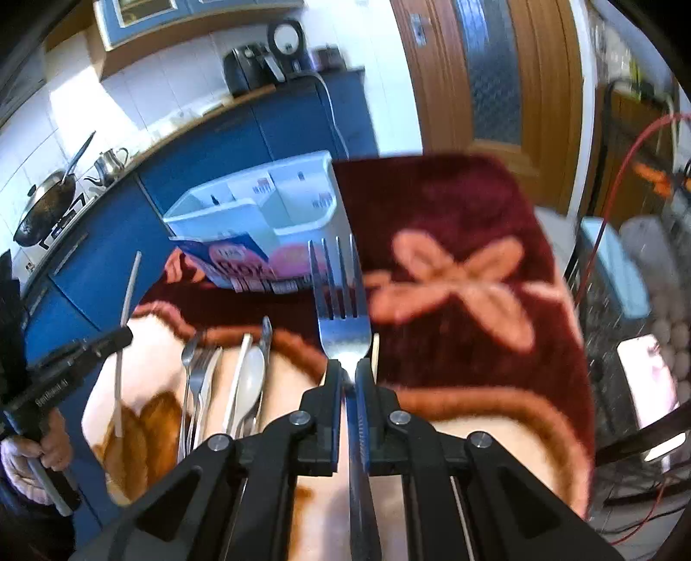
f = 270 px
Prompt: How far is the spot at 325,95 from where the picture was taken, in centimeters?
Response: 94.6 cm from the camera.

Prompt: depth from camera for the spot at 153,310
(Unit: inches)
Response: It's 12.6 in away.

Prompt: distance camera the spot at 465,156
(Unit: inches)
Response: 15.0 in from the camera.

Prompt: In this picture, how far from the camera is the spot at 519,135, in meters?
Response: The camera is 0.896 m from the spot at 519,135.

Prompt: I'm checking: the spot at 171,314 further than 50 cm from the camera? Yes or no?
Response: No.

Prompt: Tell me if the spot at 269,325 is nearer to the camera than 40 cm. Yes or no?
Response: Yes.

